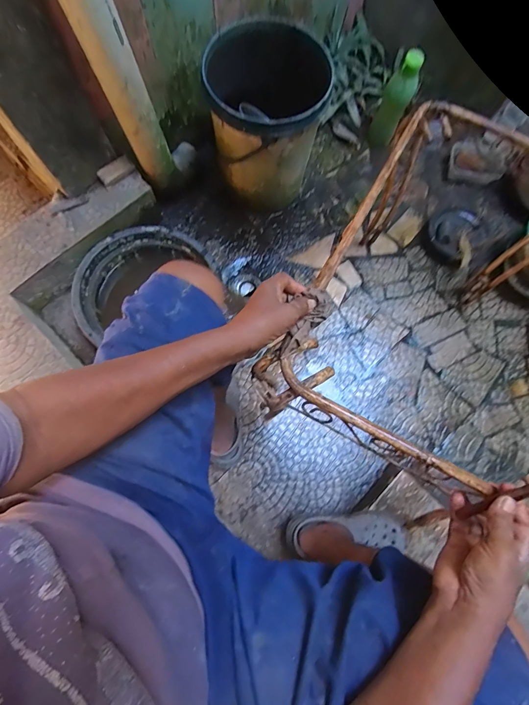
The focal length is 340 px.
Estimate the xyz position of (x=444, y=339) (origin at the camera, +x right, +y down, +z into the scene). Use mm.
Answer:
(540, -39, 1006)

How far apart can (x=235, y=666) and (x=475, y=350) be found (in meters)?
0.983

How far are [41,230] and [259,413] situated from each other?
0.746m

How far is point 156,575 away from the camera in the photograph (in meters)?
0.308

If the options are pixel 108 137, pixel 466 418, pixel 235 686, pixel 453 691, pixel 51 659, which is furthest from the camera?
pixel 466 418

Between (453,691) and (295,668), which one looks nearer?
(453,691)

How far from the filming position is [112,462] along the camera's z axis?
392 mm

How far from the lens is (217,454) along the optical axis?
2.585ft

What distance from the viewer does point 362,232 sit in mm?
1043

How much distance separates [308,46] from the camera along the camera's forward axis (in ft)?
2.664

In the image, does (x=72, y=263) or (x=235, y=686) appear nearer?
(x=235, y=686)

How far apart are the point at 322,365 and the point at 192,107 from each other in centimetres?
83.1

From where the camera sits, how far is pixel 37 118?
728 mm

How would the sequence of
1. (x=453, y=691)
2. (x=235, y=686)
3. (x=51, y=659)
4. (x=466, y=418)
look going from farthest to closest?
(x=466, y=418) > (x=235, y=686) > (x=453, y=691) > (x=51, y=659)

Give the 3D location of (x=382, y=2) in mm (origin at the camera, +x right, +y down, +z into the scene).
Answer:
(389, -1152, 1104)

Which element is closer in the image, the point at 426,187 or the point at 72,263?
the point at 72,263

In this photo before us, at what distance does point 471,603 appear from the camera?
32.2 centimetres

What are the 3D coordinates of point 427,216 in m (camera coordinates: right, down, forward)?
(0.537, -0.447, 1.102)

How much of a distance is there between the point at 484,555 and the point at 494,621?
2.08 inches

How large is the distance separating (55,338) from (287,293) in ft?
2.388

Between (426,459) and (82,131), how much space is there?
997mm

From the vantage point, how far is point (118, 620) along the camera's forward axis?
0.253 metres

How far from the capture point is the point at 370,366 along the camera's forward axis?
977 mm
